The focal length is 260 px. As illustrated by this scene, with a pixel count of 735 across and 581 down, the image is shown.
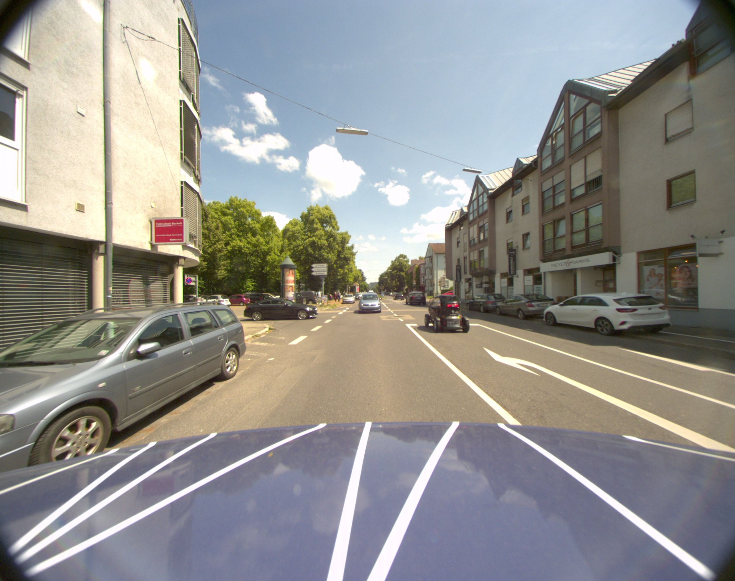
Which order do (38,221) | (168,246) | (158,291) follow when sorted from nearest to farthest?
1. (38,221)
2. (168,246)
3. (158,291)

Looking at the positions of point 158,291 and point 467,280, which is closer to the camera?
point 158,291

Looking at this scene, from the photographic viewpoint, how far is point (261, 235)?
42359mm

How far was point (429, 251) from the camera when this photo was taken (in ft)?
214

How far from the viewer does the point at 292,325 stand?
46.5 ft

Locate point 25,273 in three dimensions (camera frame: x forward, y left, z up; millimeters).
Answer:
(6343, 8436, 478)

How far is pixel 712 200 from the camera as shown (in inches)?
373

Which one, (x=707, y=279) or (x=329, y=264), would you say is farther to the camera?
(x=329, y=264)

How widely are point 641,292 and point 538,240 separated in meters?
7.82

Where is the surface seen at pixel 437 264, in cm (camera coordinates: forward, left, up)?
(5927, -1579, 654)

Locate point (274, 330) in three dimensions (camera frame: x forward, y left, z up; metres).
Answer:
(12.54, 4.56, -1.78)

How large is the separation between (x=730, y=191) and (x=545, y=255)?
334 inches

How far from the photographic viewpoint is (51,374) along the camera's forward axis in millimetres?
2651

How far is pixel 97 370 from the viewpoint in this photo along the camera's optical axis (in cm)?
270

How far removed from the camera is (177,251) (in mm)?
8655

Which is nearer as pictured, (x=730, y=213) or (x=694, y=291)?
(x=730, y=213)

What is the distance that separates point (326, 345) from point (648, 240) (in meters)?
14.9

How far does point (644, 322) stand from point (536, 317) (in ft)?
17.6

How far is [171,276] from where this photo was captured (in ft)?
28.4

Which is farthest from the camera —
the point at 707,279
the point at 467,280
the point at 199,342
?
the point at 467,280

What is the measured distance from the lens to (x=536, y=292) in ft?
63.6

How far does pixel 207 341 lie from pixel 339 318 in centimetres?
1319

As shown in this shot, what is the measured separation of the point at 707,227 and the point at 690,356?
6296mm
